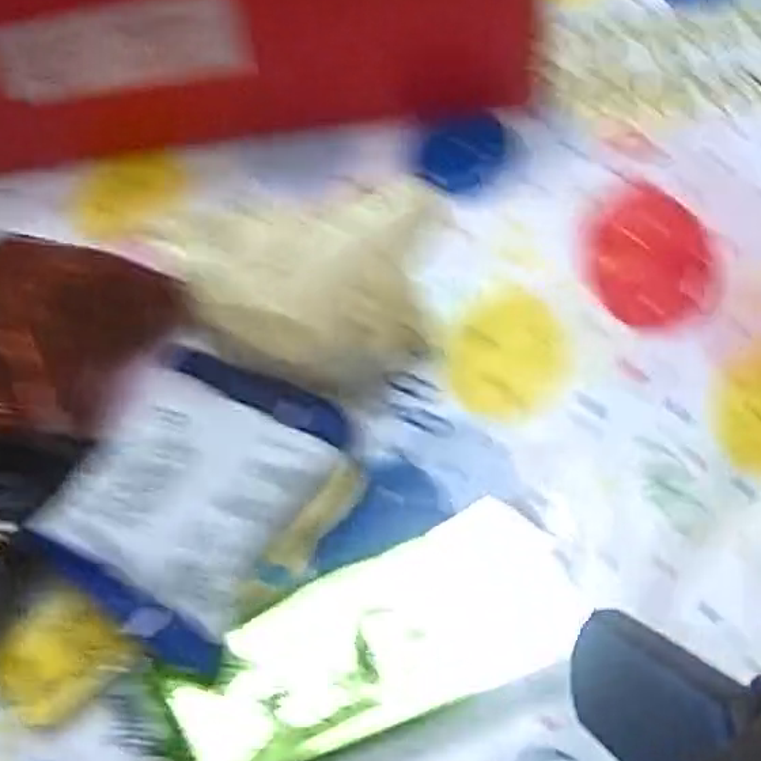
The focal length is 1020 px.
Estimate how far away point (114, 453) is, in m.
0.271
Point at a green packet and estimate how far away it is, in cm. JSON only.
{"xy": [473, 605], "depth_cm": 23.9}
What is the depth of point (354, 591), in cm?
24.7
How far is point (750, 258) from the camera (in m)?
0.292
